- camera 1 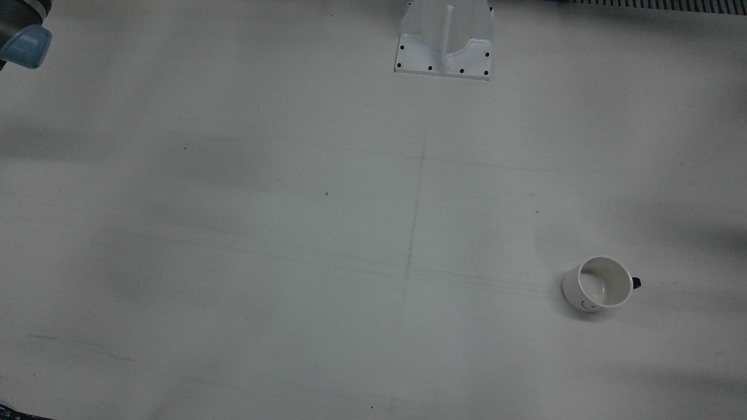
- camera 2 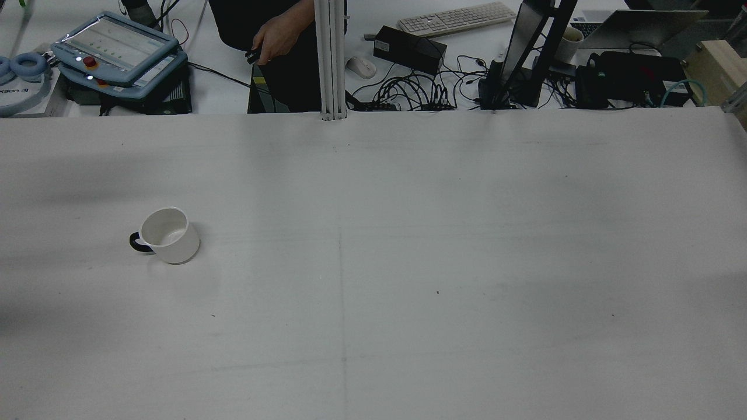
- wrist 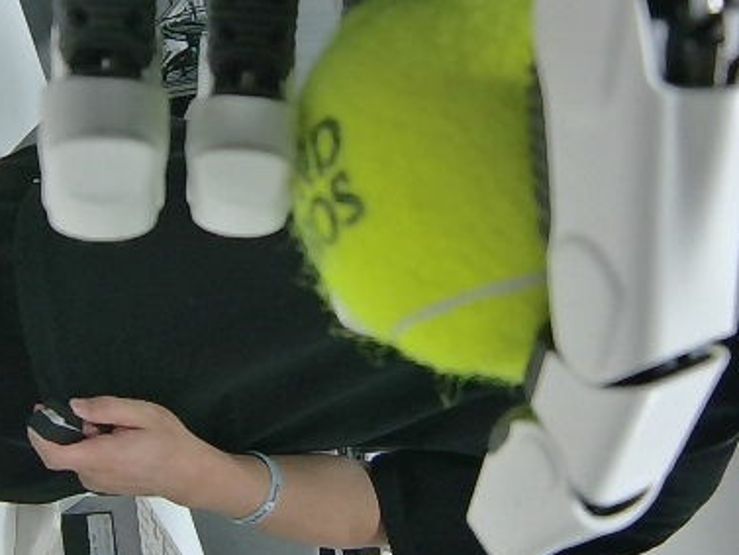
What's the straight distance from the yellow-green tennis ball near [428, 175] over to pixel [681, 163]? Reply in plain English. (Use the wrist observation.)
About 3.5cm apart.
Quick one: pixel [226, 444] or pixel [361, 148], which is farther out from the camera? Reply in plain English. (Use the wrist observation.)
Pixel [226, 444] lies farther out.
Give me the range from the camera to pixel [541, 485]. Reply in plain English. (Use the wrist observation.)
It's 12.0cm away.
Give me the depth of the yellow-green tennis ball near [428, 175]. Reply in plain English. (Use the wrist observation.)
The camera is 11.2cm from the yellow-green tennis ball near [428, 175].
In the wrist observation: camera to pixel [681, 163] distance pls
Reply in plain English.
Close to 8.4cm.
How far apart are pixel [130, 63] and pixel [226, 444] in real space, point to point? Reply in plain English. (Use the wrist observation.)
Close to 80.2cm.
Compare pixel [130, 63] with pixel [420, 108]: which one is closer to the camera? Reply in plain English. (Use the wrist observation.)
Pixel [420, 108] is closest.
